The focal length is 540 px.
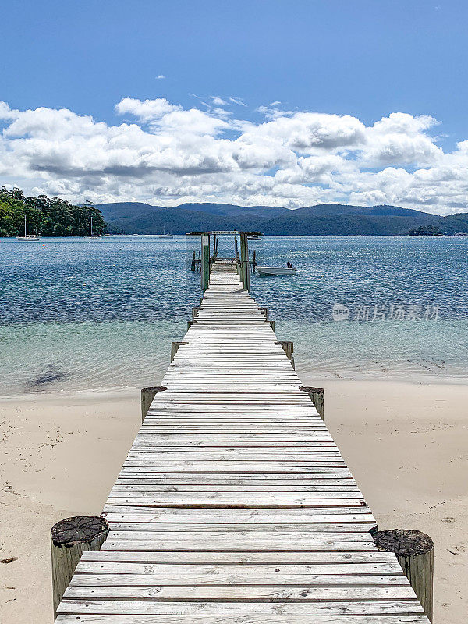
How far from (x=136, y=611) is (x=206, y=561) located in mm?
549

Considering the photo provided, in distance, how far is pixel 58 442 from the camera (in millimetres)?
8719

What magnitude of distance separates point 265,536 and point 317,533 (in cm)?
35

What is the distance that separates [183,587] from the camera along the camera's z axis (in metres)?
3.00

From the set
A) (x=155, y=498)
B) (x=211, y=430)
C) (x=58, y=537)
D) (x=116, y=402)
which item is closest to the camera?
(x=58, y=537)

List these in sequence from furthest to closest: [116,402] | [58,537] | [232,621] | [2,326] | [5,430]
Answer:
[2,326] → [116,402] → [5,430] → [58,537] → [232,621]

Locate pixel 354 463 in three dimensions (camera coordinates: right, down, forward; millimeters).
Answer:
(1794, 2259, 8000)

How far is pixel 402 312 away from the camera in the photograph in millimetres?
25516

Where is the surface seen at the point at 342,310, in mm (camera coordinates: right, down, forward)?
(5263, -94, 25984)

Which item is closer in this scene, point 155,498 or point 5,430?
point 155,498

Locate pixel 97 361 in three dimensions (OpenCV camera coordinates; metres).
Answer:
(-3.76, 1.37, 14.85)

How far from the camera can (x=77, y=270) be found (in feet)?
175

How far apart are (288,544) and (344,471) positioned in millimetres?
1248

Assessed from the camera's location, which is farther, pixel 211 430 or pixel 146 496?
pixel 211 430

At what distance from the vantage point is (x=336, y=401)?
11070 millimetres

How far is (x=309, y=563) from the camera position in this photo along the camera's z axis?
3240 millimetres

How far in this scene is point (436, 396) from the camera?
11.6 meters

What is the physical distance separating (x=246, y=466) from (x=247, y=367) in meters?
3.52

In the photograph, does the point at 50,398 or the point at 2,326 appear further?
the point at 2,326

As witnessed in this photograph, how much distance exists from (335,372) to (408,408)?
3256 millimetres

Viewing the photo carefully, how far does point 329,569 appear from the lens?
317 cm

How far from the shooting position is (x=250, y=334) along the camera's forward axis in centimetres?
1097

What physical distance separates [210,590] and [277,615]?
396 mm
